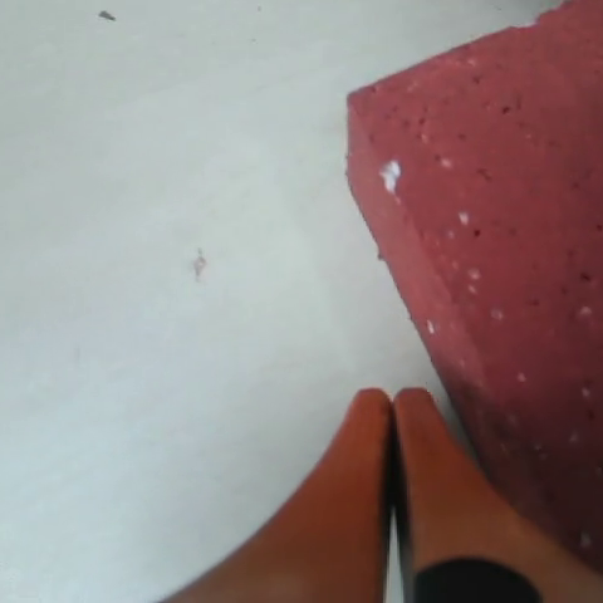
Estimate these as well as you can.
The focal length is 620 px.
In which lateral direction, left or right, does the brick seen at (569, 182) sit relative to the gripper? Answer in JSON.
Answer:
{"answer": "right"}
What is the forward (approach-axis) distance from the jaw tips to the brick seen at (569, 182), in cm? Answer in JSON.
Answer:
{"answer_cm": 1.4}
